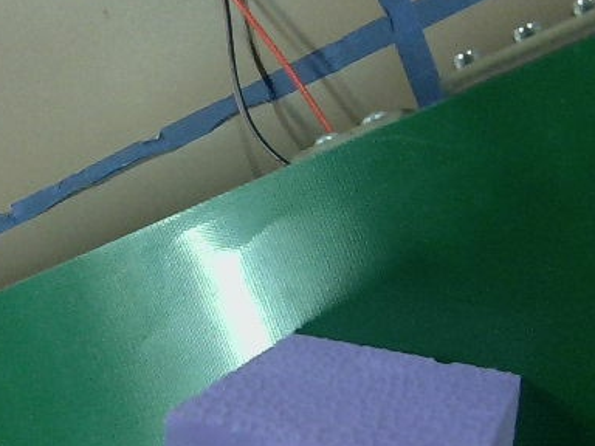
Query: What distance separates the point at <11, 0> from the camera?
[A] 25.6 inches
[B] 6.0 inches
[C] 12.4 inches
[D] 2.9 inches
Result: C
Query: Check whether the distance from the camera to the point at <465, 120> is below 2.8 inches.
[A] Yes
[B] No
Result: B
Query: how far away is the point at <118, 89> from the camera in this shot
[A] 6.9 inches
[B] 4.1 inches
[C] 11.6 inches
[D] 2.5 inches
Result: C
